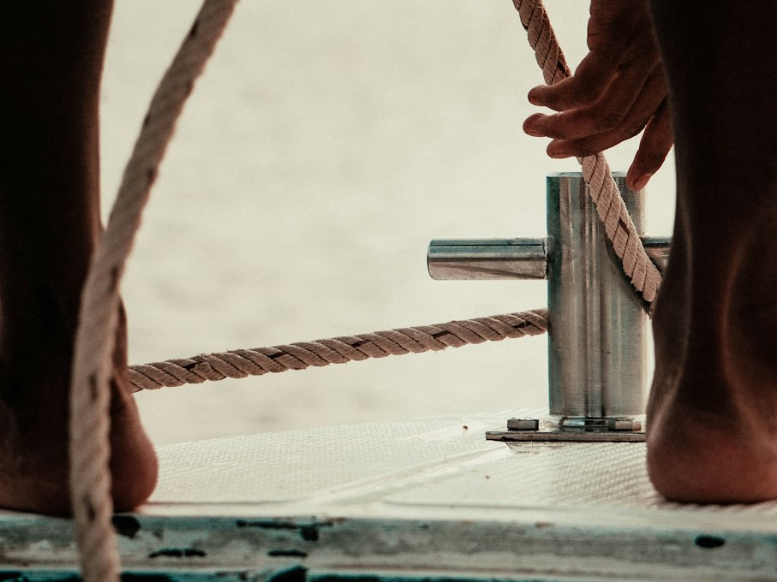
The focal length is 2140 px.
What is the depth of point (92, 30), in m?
1.075
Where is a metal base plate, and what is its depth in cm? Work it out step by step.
Pixel: (564, 436)
Opposite edges: (485, 436), (643, 436)
Apparent span = 643 - 485 = 158 px
Real span: about 9.8 cm
Distance from the camera = focal length * real span / apparent span = 2140 * 9.8 / 158 = 132.7 cm
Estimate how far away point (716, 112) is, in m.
1.033
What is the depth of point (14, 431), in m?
1.067
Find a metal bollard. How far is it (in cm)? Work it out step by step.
Pixel: (574, 309)
Opposite edges: (548, 176), (628, 436)
Apparent span = sqrt((628 - 548)^2 + (436 - 176)^2) = 272 px
Real span: about 17.5 cm
Distance from the camera = focal length * real span / apparent span = 2140 * 17.5 / 272 = 137.7 cm
